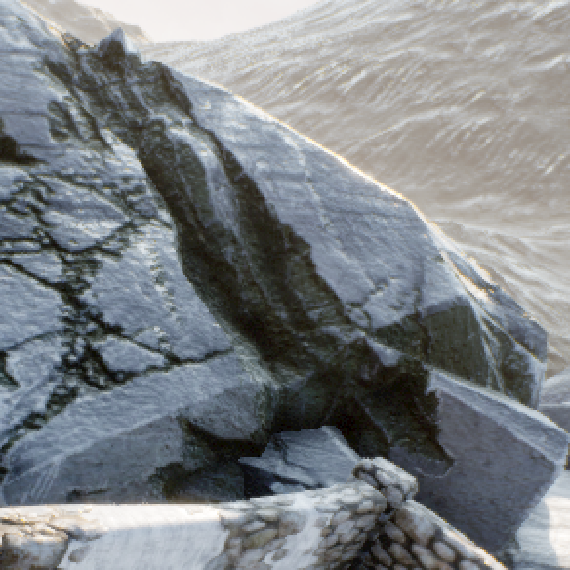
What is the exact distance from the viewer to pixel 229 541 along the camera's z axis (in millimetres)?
5731

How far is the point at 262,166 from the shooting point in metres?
12.7

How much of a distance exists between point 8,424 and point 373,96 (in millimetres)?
83805

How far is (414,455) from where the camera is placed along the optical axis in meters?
10.1

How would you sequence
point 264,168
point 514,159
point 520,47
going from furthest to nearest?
1. point 520,47
2. point 514,159
3. point 264,168

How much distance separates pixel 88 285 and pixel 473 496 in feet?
22.3

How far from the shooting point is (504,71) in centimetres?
8796

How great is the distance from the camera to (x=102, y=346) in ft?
27.1

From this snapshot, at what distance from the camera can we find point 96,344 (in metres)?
8.25

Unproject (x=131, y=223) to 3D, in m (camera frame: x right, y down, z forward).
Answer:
(-2.56, -0.97, 10.46)

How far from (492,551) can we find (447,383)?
2782 millimetres

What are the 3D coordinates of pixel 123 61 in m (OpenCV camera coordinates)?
(-3.48, -4.57, 14.00)

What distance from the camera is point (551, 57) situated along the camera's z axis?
88.7 meters

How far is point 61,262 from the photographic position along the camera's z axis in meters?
9.09

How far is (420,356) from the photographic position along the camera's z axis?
38.0 feet

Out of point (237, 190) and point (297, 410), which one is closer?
point (297, 410)

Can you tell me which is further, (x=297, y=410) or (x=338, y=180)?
(x=338, y=180)

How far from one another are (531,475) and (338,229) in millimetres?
5441

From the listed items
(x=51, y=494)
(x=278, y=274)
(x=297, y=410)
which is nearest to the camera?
(x=51, y=494)

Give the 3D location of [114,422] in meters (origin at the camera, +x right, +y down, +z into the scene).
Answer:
(-2.11, 1.69, 7.34)

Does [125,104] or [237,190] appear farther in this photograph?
[125,104]

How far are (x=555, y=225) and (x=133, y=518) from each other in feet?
226

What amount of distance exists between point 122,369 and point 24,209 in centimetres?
350
